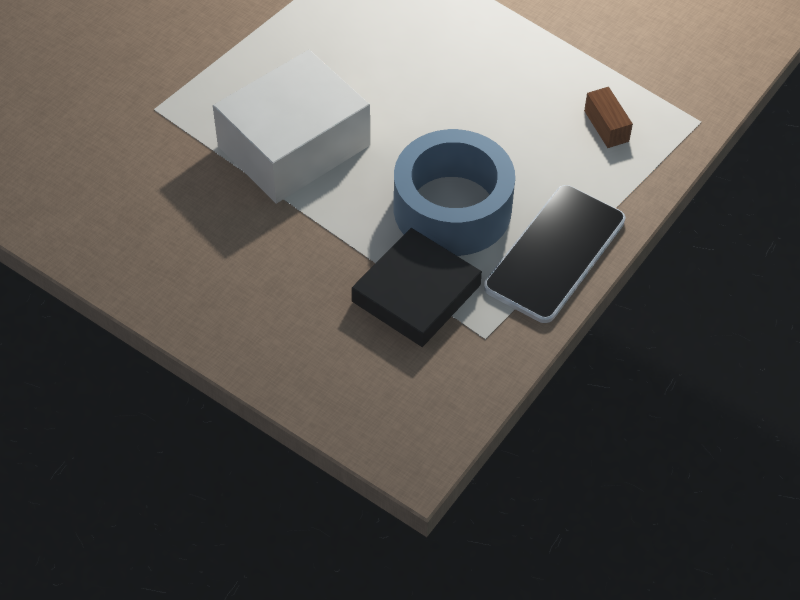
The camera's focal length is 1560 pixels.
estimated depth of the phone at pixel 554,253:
1.4 m
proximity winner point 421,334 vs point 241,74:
point 421,334
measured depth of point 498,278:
1.4 m
